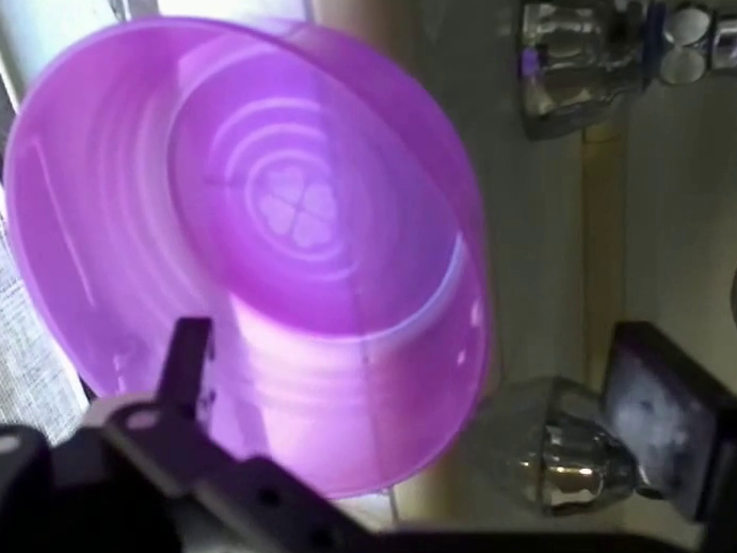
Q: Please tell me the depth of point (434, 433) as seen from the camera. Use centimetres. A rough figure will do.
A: 18 centimetres
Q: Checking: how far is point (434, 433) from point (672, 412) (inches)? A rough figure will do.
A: 2 inches
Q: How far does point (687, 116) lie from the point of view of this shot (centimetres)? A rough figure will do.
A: 47 centimetres
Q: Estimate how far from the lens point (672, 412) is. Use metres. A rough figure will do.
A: 0.15 metres
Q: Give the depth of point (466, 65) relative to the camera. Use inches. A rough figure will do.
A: 9 inches
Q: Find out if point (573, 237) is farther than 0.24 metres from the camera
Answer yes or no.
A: yes
